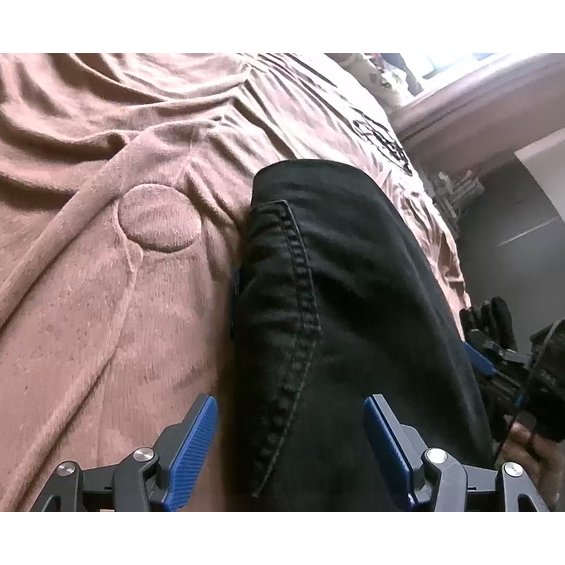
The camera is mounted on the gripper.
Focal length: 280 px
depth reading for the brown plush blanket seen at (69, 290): 10.4 cm
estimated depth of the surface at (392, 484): 6.4 cm
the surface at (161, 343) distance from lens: 12.6 cm
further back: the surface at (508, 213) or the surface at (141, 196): the surface at (508, 213)
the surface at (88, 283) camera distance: 11.2 cm
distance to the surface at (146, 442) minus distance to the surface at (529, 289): -103.4 cm
